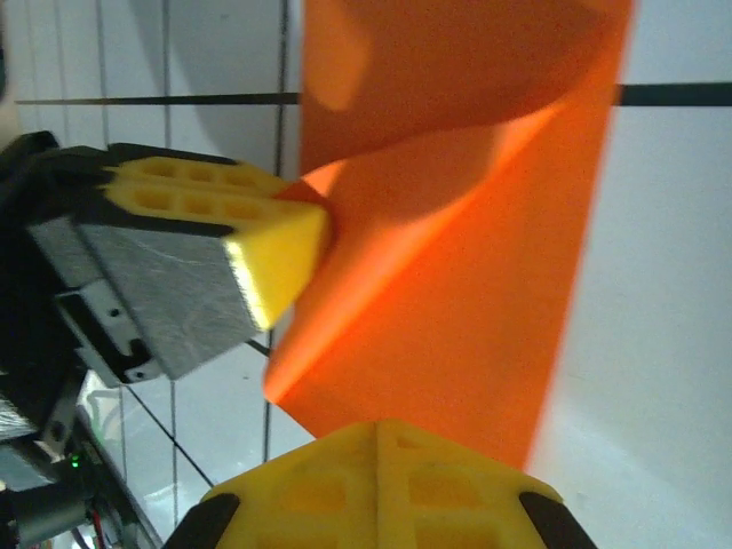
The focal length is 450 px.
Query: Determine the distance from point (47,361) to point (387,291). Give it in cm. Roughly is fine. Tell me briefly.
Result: It comes to 9 cm.
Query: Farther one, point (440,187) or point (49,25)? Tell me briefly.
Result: It's point (49,25).
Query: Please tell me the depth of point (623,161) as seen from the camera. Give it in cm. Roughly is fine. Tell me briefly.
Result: About 9 cm.
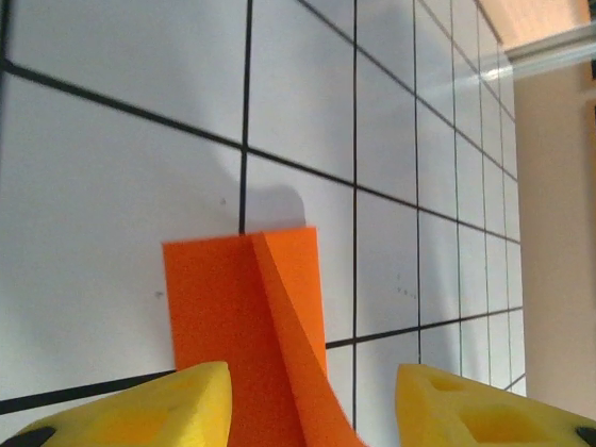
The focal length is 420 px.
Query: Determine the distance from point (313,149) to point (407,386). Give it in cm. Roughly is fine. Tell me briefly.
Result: It comes to 18 cm.
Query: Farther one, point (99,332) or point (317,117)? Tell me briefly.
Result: It's point (317,117).
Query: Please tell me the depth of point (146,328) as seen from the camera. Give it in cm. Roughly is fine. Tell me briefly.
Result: About 16 cm.
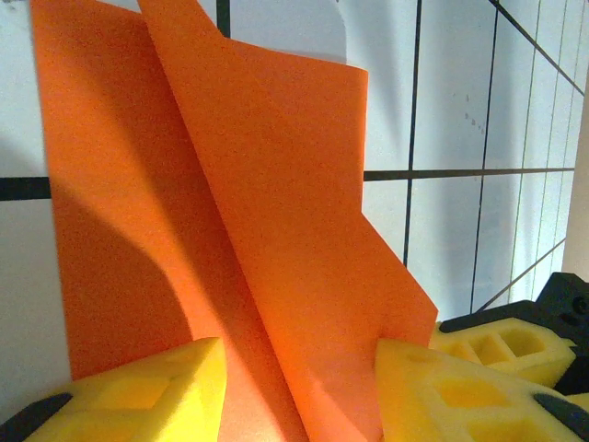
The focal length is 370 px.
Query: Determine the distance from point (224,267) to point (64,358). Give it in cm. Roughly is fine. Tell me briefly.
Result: It comes to 4 cm.
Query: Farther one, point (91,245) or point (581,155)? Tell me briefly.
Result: It's point (581,155).
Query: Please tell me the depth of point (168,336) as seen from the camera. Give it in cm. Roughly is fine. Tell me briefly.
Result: About 9 cm.
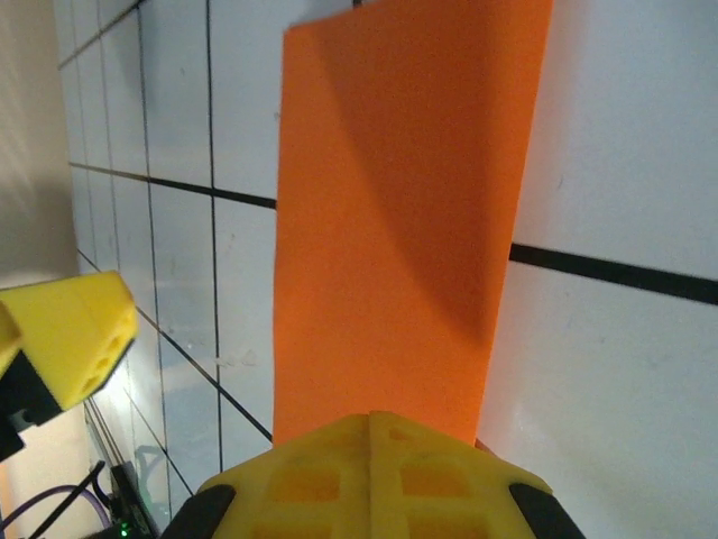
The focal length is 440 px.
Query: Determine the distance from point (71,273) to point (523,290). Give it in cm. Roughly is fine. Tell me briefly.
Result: It comes to 66 cm.
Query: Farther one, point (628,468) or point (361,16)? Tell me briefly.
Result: It's point (361,16).
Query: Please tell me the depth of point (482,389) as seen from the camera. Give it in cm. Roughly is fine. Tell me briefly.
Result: About 10 cm.
